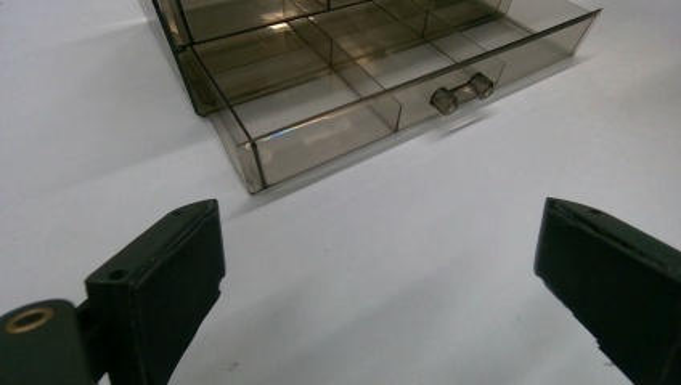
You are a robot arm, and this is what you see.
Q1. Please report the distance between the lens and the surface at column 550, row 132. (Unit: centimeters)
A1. 18.2 cm

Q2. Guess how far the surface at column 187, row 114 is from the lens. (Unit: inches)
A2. 7.4 in

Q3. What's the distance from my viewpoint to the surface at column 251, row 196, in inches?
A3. 6.0 in

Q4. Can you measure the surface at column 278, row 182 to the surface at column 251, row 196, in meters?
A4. 0.014 m

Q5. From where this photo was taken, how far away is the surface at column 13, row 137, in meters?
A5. 0.175 m

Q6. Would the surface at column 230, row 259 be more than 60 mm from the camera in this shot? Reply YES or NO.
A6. YES

